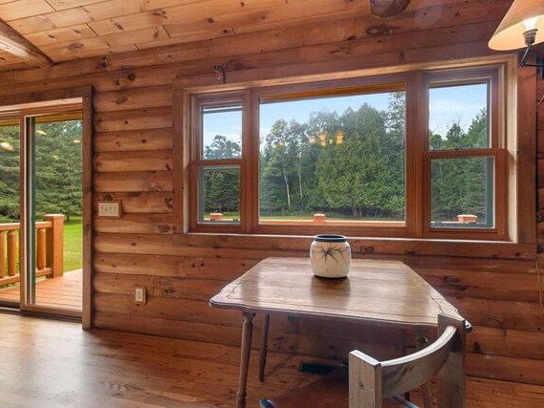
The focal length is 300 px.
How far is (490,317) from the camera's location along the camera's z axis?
181cm

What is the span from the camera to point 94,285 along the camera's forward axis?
2500 mm

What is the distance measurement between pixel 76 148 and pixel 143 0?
1.48 m

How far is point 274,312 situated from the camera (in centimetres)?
107

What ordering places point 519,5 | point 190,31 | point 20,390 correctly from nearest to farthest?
point 519,5
point 20,390
point 190,31

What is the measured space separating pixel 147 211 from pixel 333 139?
152 cm

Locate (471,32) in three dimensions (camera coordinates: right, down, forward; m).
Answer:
(1.20, -1.03, 1.81)

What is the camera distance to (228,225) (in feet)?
7.64

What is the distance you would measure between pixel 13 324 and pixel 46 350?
0.76 m

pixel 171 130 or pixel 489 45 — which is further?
pixel 171 130

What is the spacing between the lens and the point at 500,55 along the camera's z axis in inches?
70.2

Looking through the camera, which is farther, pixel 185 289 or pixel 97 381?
pixel 185 289

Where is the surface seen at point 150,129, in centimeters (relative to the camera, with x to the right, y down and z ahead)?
(-95, -58, 236)

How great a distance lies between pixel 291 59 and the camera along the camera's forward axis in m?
2.09

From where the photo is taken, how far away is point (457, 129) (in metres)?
1.95

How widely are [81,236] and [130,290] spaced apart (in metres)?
0.70

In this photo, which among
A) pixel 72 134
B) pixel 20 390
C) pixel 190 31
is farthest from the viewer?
pixel 72 134

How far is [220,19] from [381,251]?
1889 mm

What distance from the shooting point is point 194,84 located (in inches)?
88.3

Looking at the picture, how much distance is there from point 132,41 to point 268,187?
1.50 meters

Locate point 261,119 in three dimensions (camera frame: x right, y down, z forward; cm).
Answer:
(-8, -63, 228)

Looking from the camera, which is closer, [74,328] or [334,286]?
[334,286]

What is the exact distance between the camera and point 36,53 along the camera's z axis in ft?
7.97
